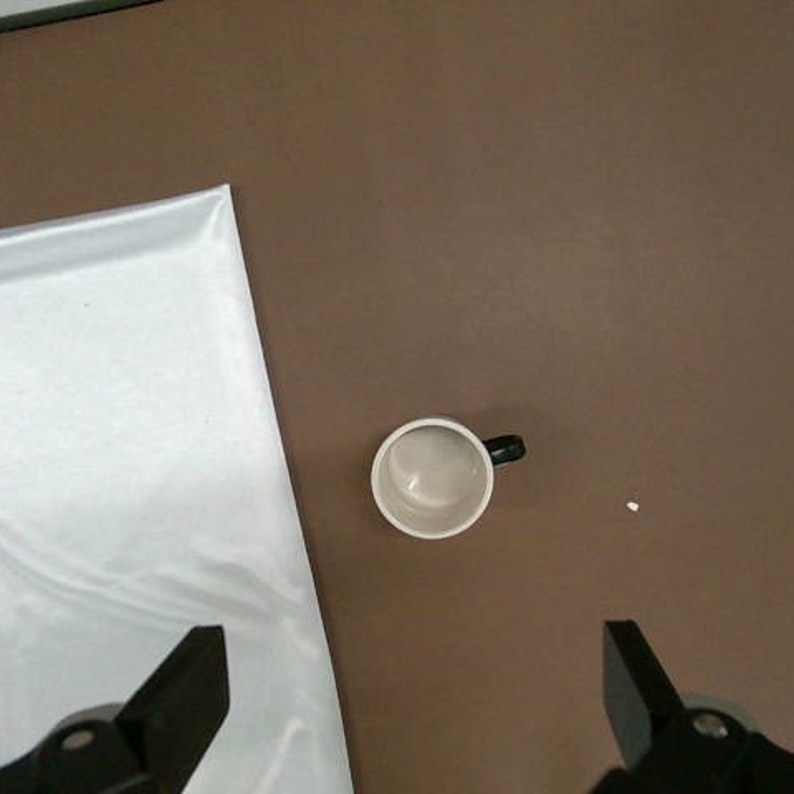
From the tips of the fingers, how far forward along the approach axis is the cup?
That'd be 0.418 m.
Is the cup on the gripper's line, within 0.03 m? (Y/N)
N
